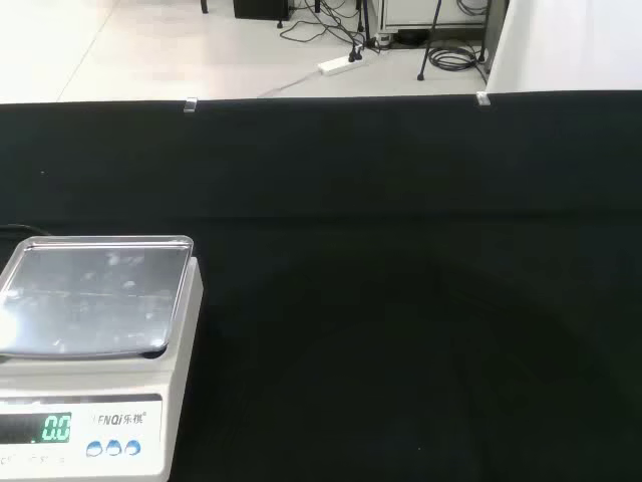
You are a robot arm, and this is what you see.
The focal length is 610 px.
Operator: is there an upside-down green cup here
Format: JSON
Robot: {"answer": false}
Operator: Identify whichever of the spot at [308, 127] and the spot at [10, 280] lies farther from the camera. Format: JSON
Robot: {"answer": "spot at [308, 127]"}
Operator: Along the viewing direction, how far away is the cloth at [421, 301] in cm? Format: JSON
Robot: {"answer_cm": 69.6}
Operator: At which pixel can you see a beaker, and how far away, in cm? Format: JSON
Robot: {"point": null, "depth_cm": null}
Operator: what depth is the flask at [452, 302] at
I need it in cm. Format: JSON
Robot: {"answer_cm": null}
